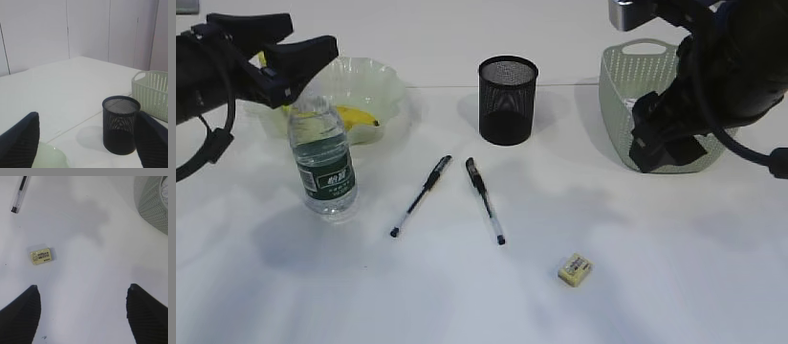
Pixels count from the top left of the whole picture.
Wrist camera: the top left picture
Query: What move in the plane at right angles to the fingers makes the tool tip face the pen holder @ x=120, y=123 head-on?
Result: 7.1 cm right, 14.2 cm down
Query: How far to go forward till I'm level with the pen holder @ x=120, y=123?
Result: about 19.6 cm
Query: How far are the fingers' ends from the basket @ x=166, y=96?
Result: about 38.7 cm
